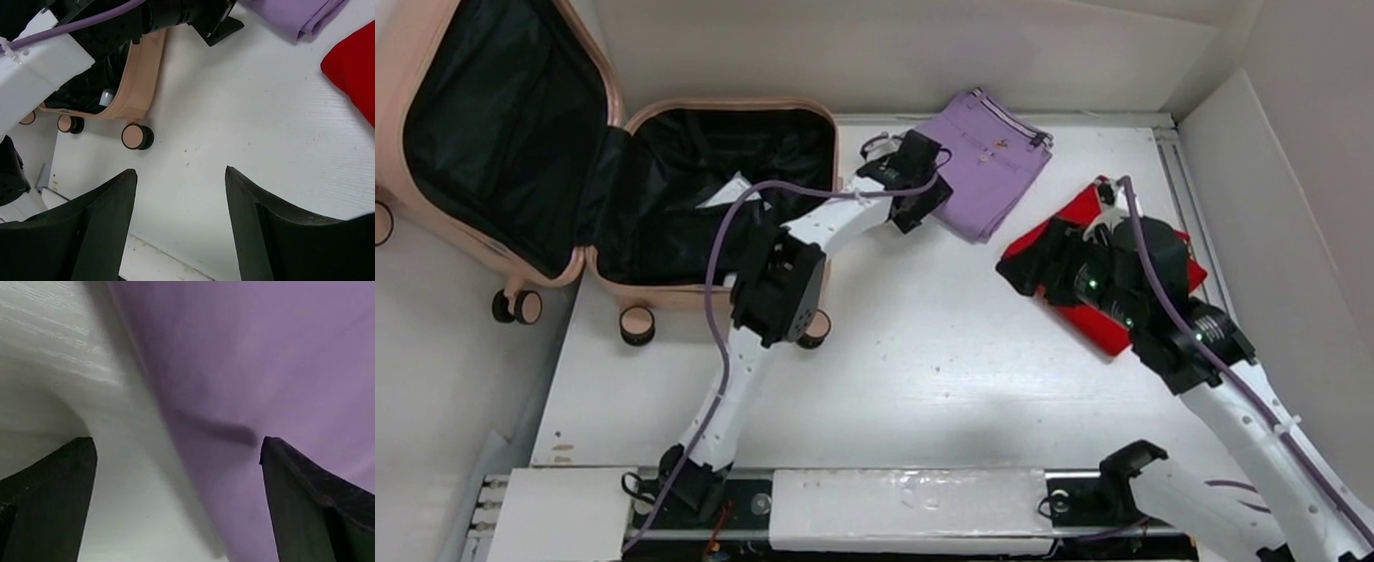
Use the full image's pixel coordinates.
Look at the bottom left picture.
(1) What is the fingertip distance to the purple shirt at pixel (297,296)? Roughly is fine.
Solution: Approx. 7 cm.
